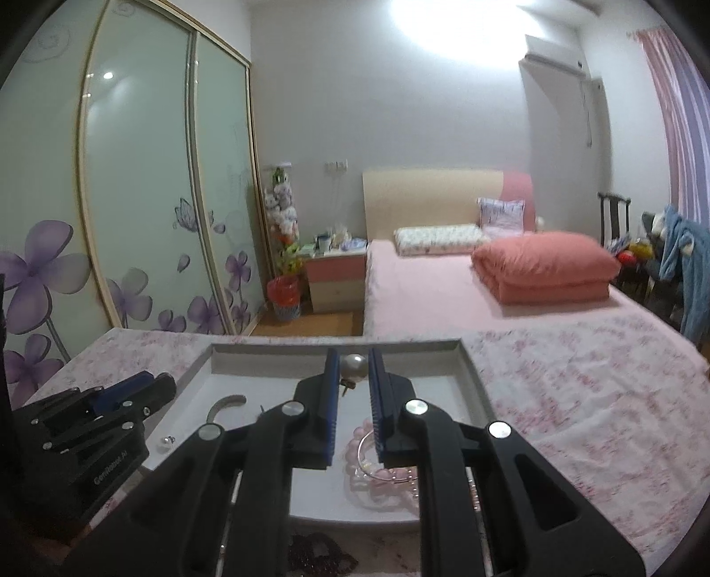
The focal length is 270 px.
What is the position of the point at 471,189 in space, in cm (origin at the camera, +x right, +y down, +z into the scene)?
(94.0, -79.5, 192.9)

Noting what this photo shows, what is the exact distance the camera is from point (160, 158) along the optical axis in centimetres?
98.2

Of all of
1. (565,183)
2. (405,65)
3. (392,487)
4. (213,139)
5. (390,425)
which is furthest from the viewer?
(565,183)

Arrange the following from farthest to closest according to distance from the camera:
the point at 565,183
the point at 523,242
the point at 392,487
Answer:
the point at 565,183
the point at 523,242
the point at 392,487

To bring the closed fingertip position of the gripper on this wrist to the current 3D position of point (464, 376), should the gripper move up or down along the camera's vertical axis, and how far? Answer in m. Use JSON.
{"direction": "down", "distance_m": 0.057}

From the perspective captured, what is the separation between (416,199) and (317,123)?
1022mm

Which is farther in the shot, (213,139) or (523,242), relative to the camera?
(213,139)

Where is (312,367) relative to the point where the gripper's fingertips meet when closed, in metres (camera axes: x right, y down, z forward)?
(-0.050, 0.056, 0.184)

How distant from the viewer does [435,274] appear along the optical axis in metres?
1.422

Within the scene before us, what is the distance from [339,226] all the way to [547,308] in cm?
166.4

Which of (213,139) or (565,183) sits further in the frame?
(565,183)

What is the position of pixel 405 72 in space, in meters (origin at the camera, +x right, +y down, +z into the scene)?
(0.425, -1.775, 1.681)

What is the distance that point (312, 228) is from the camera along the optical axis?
87.12 inches

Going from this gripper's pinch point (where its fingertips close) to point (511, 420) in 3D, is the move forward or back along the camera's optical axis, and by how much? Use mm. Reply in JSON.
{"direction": "forward", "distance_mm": 80}

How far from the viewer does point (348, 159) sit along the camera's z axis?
1.998 metres

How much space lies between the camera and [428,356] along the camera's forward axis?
0.301 m

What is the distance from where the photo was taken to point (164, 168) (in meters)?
1.024

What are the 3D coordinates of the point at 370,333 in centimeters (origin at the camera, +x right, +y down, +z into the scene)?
(5.9, 15.9, 97.8)

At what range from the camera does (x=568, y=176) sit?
1810 mm

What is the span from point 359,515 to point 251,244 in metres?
2.093

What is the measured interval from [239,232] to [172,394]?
6.168 ft

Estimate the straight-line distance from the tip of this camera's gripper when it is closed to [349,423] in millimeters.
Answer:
142

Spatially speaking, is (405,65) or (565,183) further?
(565,183)

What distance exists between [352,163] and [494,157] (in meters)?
1.197

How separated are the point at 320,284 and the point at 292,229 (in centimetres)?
48.8

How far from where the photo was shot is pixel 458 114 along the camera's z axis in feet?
5.821

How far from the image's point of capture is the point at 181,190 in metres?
1.189
